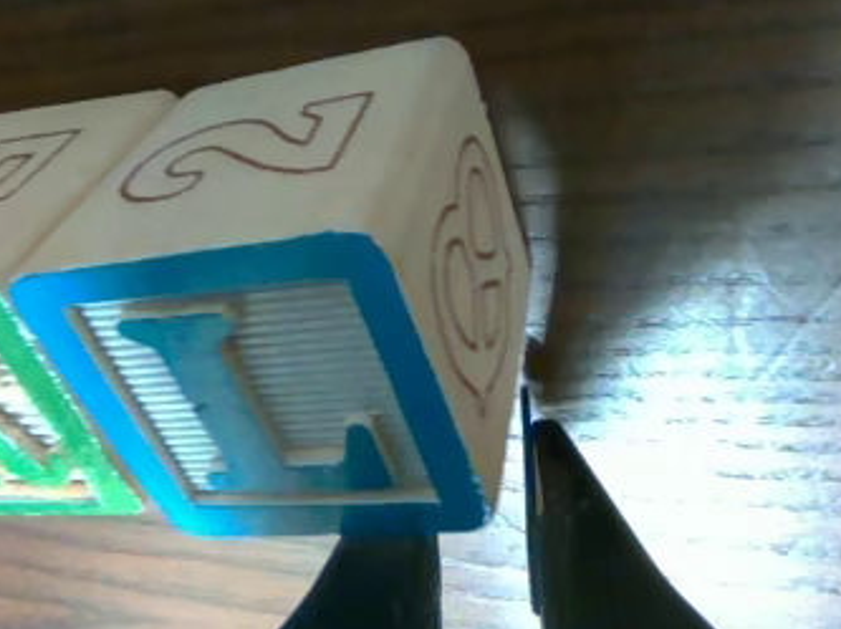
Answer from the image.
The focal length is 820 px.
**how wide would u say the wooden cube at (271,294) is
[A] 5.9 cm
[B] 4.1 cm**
[B]

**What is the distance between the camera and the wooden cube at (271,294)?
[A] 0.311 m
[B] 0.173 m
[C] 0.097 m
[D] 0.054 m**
[D]

